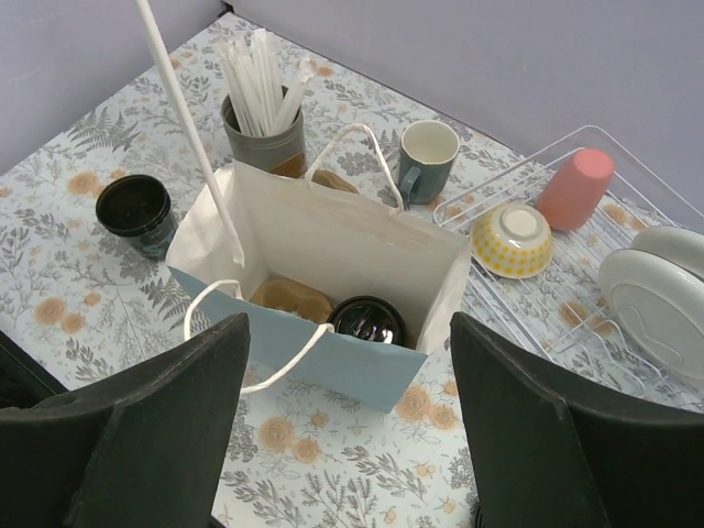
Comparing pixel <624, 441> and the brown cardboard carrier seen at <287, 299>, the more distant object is the brown cardboard carrier seen at <287, 299>.
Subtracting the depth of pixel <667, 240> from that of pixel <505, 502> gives -0.38 m.
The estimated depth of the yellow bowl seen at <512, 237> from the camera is 0.58 m.
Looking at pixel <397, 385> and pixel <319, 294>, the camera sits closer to pixel <397, 385>.
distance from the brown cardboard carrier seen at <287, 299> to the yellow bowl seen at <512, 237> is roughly 0.31 m
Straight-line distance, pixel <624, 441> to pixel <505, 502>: 0.05 m.
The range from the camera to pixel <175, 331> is 0.58 m.
